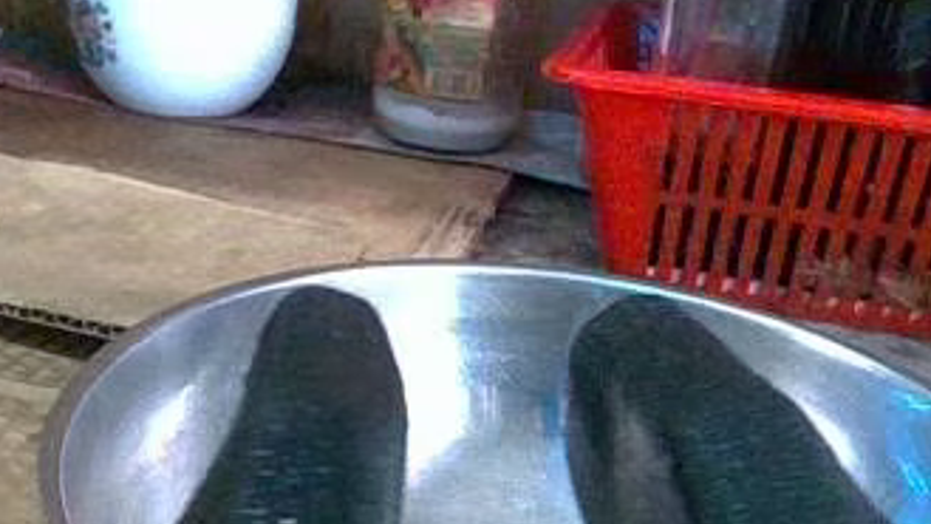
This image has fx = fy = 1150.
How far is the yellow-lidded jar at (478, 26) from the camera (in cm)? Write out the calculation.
Physical size ≈ 7.4 cm
Endpoints: (379, 16), (534, 33)
Size in pixels = √((534 - 379)² + (33 - 16)²) = 156 px
Depth = focal length × physical size / size in pixels = 1150 × 7.4 / 156 = 54.6 cm
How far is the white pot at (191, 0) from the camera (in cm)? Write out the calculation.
Physical size ≈ 10.8 cm
Endpoints: (69, 0), (295, 0)
Size in pixels = 295 - 69 = 226 px
Depth = focal length × physical size / size in pixels = 1150 × 10.8 / 226 = 55.0 cm
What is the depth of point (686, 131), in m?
0.38
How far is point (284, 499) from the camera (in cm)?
6.8
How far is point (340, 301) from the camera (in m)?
0.10
